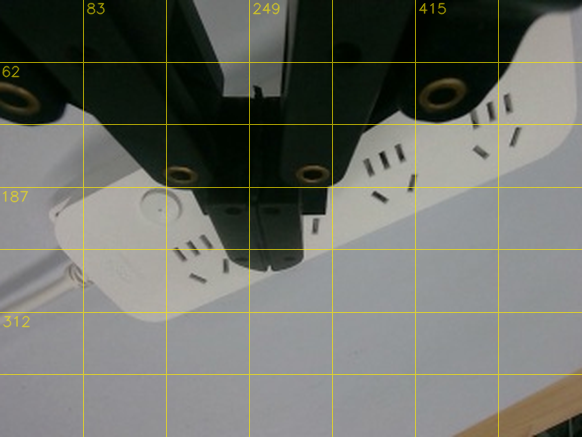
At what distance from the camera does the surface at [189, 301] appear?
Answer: about 17.9 centimeters
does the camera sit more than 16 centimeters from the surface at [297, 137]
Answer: no
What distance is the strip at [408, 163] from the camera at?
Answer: about 15.2 centimeters
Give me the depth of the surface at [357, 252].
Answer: about 21.1 centimeters
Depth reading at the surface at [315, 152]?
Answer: about 7.0 centimeters
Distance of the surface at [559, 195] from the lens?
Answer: about 20.4 centimeters
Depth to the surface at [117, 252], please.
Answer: about 16.2 centimeters
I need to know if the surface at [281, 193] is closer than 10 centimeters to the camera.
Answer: yes
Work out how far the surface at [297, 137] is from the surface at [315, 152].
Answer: about 0.5 centimeters
